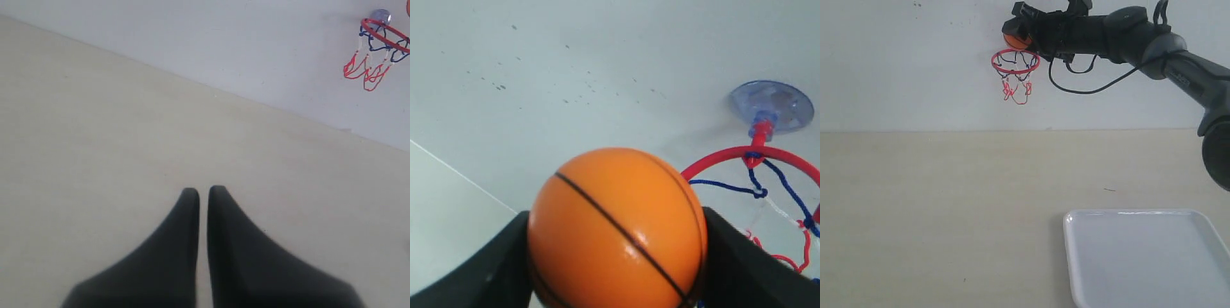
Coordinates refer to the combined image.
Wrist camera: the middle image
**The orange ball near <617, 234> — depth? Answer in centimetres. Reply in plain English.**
The depth of the orange ball near <617, 234> is 9.0 centimetres.

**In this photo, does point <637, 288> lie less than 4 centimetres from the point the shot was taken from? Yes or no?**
No

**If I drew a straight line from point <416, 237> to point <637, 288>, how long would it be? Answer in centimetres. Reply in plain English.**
The estimated distance from point <637, 288> to point <416, 237> is 78.5 centimetres.

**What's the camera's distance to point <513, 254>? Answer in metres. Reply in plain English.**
The z-distance from the camera to point <513, 254> is 0.092 metres.

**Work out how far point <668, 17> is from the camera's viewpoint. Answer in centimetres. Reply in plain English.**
Measured from the camera, point <668, 17> is 16.3 centimetres away.

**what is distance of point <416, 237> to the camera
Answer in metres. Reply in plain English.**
From where the picture was taken, point <416, 237> is about 0.735 metres away.

